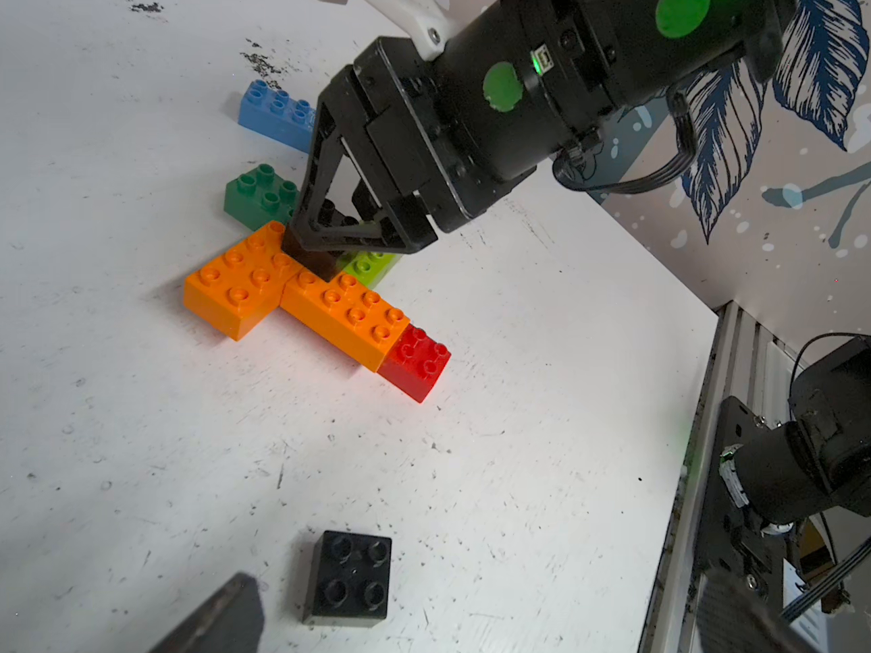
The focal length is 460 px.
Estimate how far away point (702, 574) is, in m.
0.318
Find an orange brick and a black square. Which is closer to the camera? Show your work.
Orange brick: at (235, 286), depth: about 22.4 cm
Black square: at (348, 595), depth: about 18.7 cm
Comparison: 18.7 < 22.4
Closer to the camera: black square
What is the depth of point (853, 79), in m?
0.458
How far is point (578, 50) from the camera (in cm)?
15.0
